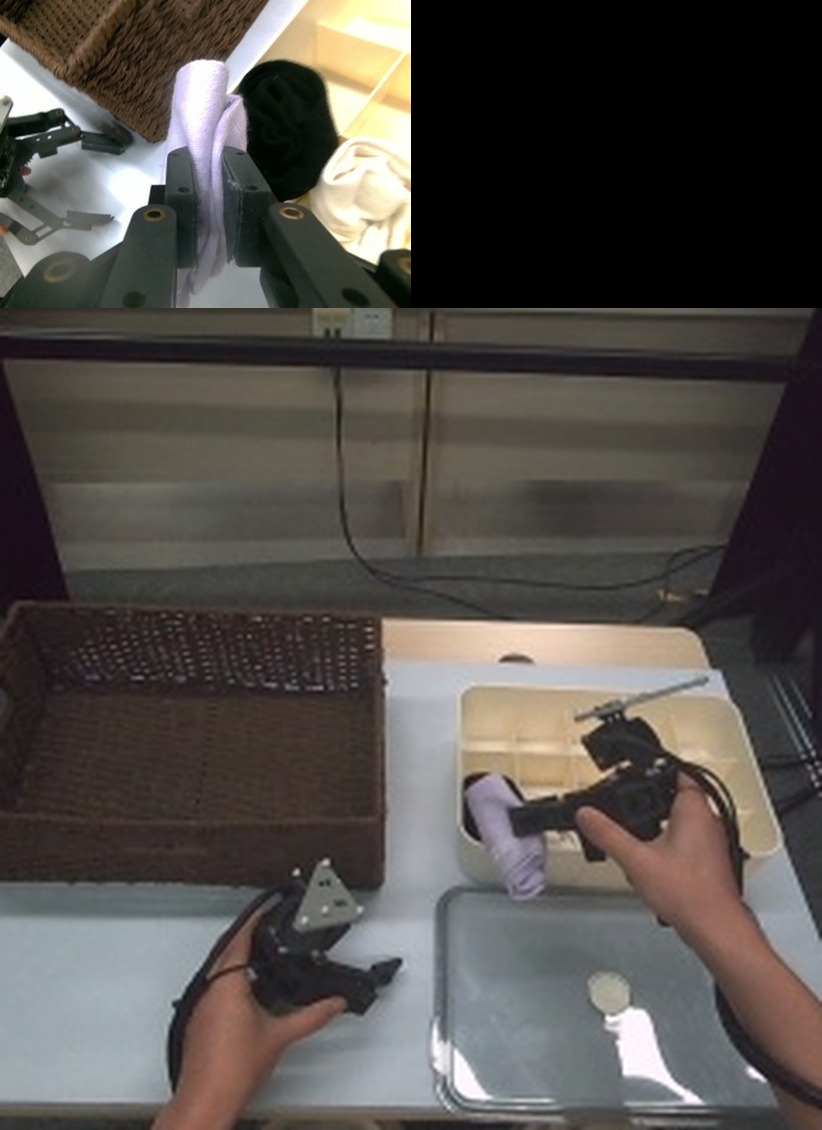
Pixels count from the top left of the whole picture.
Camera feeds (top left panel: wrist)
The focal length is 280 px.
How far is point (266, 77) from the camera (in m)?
0.162
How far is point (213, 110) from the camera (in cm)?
9.4
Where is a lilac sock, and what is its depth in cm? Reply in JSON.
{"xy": [200, 108], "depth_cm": 9.3}
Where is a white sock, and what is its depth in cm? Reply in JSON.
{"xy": [366, 186], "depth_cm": 14.0}
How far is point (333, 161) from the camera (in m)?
0.137
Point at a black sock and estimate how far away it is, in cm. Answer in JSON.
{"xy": [284, 125], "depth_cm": 15.1}
